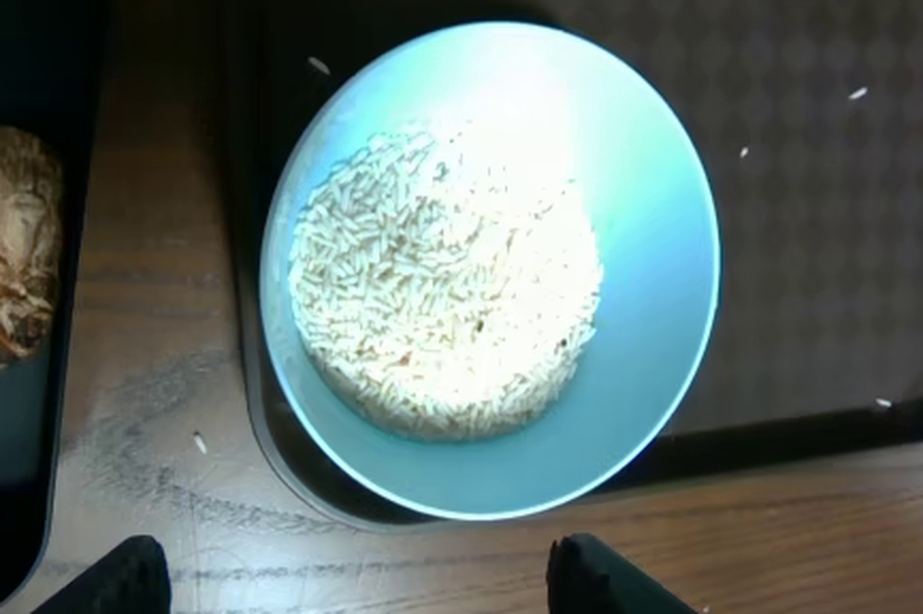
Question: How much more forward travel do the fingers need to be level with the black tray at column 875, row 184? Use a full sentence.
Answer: The gripper's remaining advance to be level with the black tray at column 875, row 184 is 0.176 m.

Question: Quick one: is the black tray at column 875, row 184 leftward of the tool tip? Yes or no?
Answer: no

